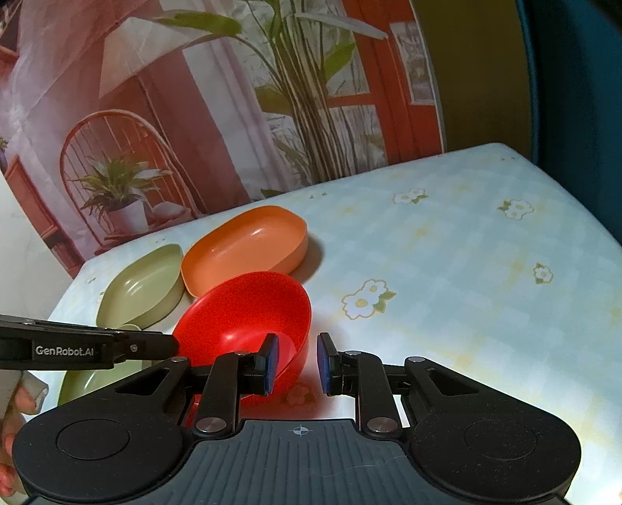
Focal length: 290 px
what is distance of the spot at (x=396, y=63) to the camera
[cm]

I'd estimate 35.5 cm.

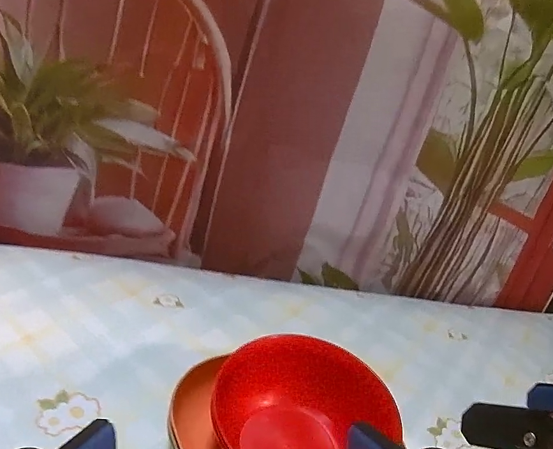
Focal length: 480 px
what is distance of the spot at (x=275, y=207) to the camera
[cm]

I'd estimate 50.7 cm.

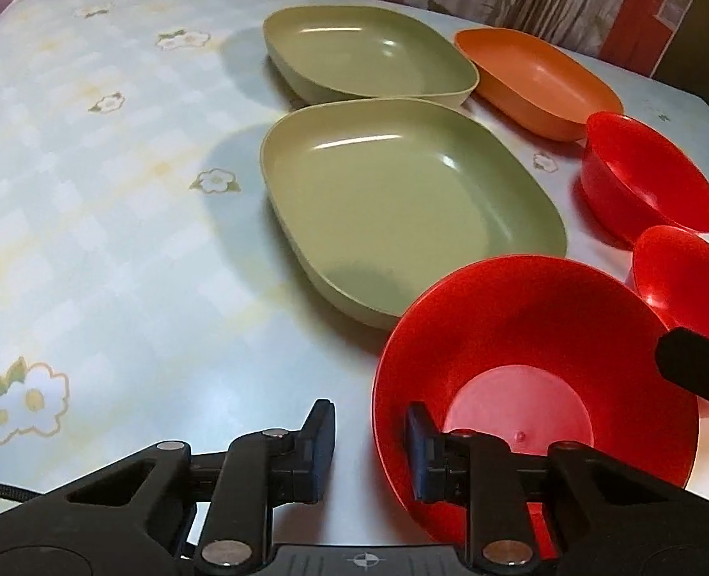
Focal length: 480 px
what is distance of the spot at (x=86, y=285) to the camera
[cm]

I'd estimate 18.5 cm.

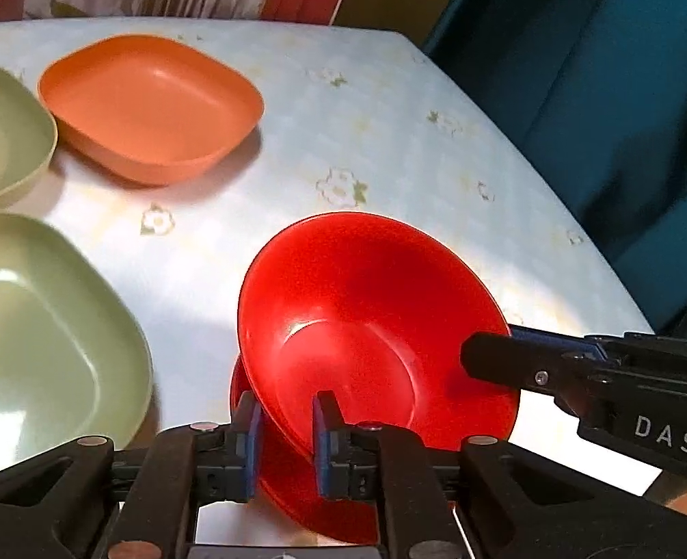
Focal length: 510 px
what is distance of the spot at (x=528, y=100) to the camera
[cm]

I'd estimate 57.0 cm.

